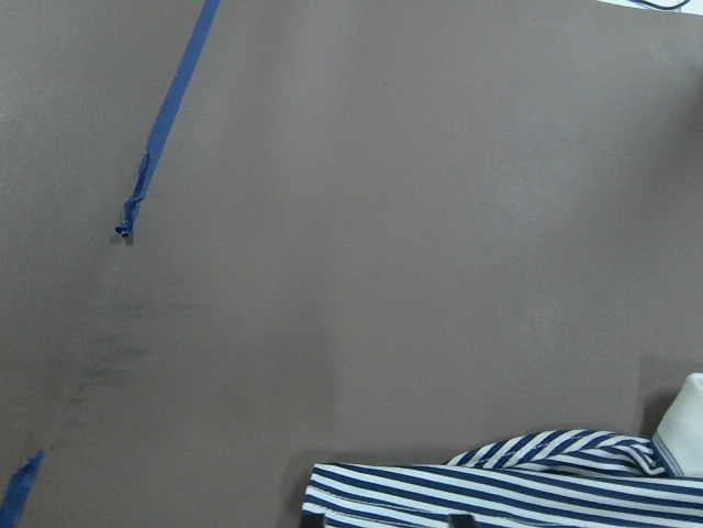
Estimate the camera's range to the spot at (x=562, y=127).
32.2 cm
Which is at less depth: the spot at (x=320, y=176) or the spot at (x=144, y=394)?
The spot at (x=144, y=394)
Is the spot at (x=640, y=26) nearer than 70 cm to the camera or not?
Yes
